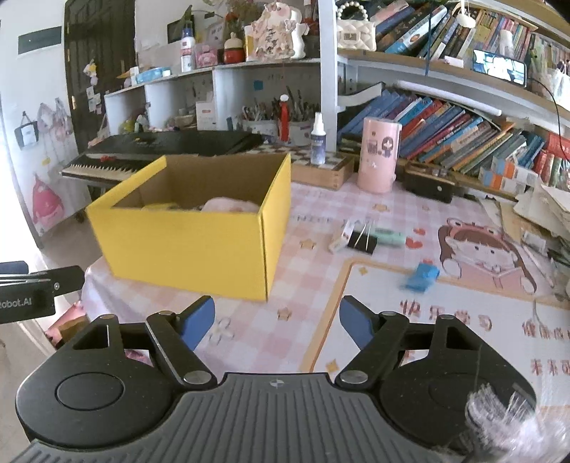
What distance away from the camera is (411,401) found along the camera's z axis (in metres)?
0.04

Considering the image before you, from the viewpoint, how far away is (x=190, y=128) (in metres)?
1.00

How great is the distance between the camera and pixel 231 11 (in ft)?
2.20

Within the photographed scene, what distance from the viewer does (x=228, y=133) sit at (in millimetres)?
809

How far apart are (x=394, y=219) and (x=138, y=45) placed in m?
1.57

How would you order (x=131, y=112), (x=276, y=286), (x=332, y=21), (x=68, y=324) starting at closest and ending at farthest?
(x=276, y=286) → (x=332, y=21) → (x=68, y=324) → (x=131, y=112)

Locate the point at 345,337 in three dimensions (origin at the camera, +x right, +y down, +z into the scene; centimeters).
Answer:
(7.4, 10.6, 25.9)

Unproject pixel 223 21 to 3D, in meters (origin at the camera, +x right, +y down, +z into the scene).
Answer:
(-0.205, -0.855, 0.786)

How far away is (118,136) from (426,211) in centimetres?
129.2

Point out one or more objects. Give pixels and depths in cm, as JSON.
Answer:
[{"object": "black binder clip", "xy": [361, 240], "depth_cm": 38.4}, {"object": "pink cylinder", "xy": [377, 154], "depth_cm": 51.2}, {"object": "chessboard box", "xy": [321, 170], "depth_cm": 56.3}, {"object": "spray bottle", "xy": [318, 142], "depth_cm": 54.9}, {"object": "green tube", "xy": [390, 237], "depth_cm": 38.3}, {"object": "checked pink tablecloth", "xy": [285, 320], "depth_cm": 28.3}]

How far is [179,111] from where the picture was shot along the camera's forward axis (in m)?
1.10

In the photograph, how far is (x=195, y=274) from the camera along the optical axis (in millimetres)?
300

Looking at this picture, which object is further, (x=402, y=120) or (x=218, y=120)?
(x=218, y=120)

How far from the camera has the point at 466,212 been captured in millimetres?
482

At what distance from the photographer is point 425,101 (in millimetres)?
557

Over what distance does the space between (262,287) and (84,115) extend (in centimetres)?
231.6

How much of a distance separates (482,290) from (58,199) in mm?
2716

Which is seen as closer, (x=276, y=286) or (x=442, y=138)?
(x=276, y=286)
